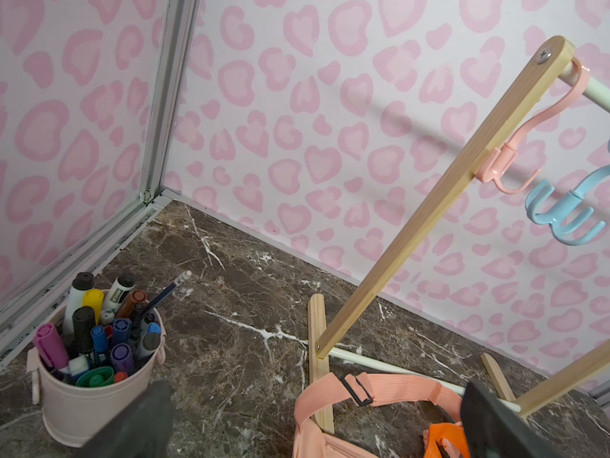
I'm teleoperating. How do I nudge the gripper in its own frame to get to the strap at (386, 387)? Right: 0.114 m, down: 0.348 m, forward: 0.259 m
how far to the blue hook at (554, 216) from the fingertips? 0.354 m
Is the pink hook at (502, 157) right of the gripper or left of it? Right
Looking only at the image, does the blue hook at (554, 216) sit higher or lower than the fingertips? Higher
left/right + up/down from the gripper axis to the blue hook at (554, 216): Right: 0.259 m, down: 0.056 m
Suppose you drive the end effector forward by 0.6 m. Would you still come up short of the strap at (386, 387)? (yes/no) No
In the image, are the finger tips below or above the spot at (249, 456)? Above
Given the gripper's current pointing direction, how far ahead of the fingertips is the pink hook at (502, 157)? 0.225 m
